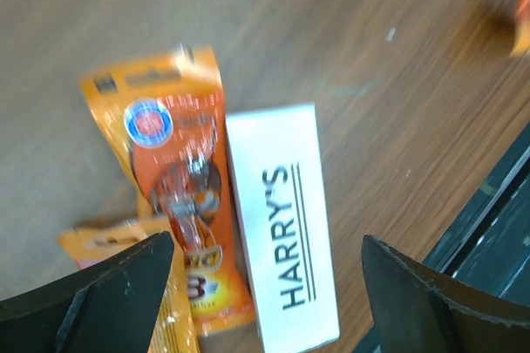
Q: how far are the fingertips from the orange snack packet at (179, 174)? Roughly 7.9 centimetres.
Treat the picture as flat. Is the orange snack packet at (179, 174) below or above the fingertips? Above.
